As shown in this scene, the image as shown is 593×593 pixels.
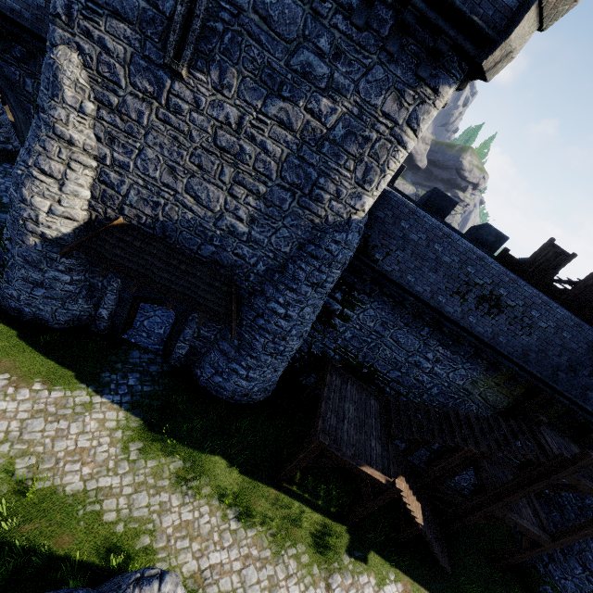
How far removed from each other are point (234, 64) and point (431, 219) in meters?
7.74

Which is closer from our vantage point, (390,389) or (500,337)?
(500,337)

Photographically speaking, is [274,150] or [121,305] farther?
[121,305]

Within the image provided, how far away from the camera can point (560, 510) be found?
1469cm

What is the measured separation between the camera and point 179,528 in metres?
8.80

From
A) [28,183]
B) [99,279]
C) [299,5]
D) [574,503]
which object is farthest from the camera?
[574,503]

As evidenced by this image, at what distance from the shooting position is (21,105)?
11398 mm

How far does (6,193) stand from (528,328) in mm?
25574

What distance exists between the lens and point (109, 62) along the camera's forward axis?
7852 millimetres

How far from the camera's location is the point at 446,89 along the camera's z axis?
7727mm

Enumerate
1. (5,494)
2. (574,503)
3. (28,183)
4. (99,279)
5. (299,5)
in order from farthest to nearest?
(574,503)
(99,279)
(28,183)
(5,494)
(299,5)

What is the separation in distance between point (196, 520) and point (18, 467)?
5.15 m

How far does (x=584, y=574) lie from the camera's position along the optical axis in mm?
12320

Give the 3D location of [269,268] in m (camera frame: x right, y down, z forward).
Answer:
(-0.98, -1.01, 10.64)

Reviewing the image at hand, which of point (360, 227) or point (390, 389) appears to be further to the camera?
point (390, 389)

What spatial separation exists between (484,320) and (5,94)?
20125 mm

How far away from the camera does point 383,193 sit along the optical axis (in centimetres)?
1052

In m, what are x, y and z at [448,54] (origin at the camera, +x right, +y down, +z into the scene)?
(3.77, -5.99, 7.33)

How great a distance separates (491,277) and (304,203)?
7.47 metres

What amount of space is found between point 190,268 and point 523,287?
12.1m

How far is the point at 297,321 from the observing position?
36.2 ft

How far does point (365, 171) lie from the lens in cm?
881

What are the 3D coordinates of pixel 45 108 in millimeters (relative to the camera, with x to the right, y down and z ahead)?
(-7033, -5265, 8320)
